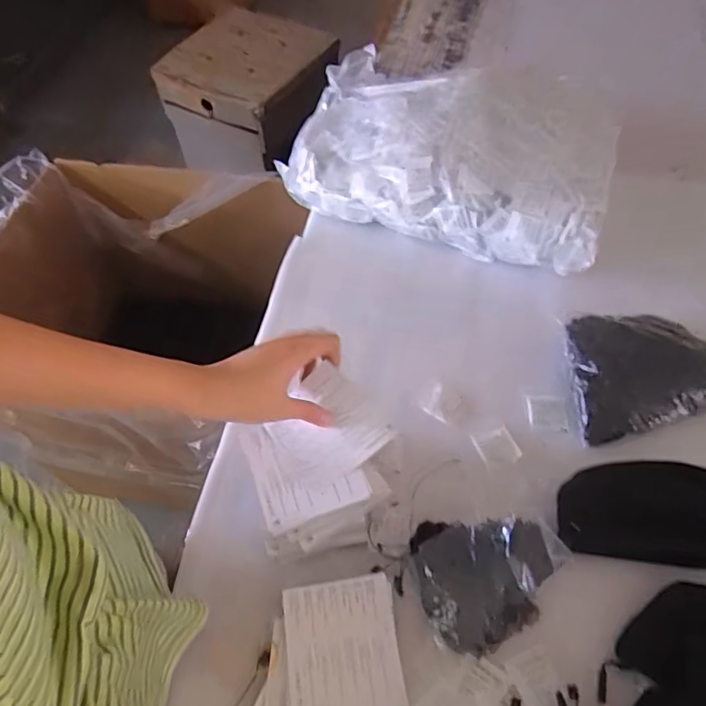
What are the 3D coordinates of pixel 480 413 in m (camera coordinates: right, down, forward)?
(0.135, 0.064, 0.579)

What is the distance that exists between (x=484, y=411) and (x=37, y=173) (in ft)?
3.423

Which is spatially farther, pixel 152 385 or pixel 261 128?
pixel 261 128

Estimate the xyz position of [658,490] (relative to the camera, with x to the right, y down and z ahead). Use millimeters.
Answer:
(275, 124, 491)

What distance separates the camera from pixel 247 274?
1.298 metres

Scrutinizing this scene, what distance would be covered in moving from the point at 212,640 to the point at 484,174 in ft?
1.865

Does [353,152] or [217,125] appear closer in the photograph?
[353,152]

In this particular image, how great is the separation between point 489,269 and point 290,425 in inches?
13.48

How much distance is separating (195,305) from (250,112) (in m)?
0.549

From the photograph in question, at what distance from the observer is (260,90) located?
148.4 cm

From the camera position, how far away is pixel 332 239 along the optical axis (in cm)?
73.9

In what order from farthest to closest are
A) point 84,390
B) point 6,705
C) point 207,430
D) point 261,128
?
1. point 261,128
2. point 207,430
3. point 84,390
4. point 6,705

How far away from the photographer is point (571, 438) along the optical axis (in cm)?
55.7

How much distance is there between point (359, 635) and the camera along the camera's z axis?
17.45 inches

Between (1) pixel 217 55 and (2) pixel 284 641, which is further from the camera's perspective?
(1) pixel 217 55

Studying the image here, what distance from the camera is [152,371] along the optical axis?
0.418m

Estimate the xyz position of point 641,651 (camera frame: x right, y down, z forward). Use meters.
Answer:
(0.233, 0.241, 0.440)

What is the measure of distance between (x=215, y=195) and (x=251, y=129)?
569mm

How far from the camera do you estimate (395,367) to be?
62.5 centimetres

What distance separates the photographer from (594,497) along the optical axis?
492 millimetres

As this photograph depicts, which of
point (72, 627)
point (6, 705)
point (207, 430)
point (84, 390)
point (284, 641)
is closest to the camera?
point (6, 705)

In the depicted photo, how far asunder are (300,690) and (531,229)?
20.60 inches

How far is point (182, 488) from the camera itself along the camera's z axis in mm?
1042
